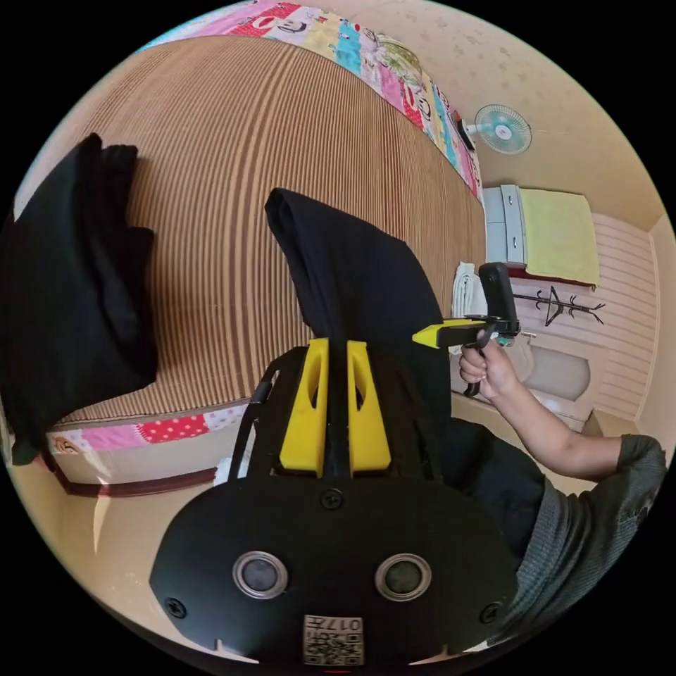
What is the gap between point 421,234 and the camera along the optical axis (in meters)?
0.503

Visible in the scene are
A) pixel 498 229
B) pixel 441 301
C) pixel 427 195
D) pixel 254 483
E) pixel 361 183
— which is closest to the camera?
pixel 254 483

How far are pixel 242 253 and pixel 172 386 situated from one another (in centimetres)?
21.2

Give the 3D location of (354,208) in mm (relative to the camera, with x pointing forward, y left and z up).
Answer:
(338, -27, 273)

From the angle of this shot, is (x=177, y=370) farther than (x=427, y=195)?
No

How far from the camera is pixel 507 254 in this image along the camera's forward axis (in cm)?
130.7

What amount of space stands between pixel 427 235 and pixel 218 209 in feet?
1.846

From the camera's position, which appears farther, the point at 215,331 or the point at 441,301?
the point at 441,301

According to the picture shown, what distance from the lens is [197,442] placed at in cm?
79.0

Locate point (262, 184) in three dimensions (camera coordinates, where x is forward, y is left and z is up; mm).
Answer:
(222, 116, 239)

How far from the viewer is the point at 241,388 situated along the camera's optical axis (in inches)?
11.04

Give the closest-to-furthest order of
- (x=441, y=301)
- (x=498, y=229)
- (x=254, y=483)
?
(x=254, y=483) → (x=441, y=301) → (x=498, y=229)

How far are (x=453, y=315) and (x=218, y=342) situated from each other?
798 millimetres

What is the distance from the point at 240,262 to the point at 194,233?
7.7 cm

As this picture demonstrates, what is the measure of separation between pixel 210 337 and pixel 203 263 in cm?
10.1

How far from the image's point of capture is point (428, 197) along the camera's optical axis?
0.487 meters

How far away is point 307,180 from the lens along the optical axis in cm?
26.2

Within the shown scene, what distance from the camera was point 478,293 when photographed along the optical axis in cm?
74.9

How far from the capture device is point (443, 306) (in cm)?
69.2

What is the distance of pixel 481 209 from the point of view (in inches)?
32.28

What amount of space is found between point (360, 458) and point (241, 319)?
0.852ft

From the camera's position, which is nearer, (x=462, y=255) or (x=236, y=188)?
(x=236, y=188)

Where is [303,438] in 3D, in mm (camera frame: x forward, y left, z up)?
(67, 14, -34)
